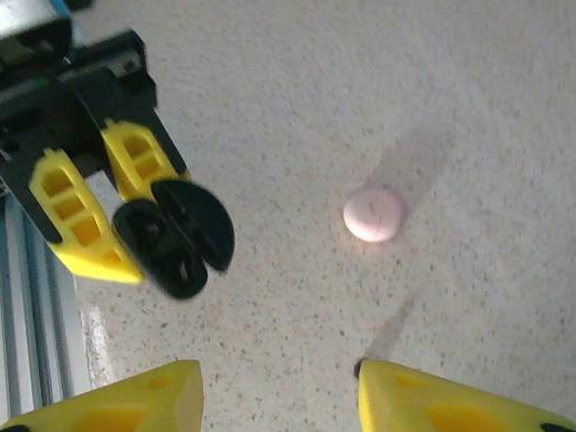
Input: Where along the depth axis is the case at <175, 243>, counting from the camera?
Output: 172 millimeters
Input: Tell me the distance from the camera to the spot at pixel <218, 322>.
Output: 325 millimeters
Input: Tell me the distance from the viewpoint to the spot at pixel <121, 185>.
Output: 199 millimeters
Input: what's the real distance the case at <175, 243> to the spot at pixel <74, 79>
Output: 85 millimeters
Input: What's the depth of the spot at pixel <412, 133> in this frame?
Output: 407 millimeters
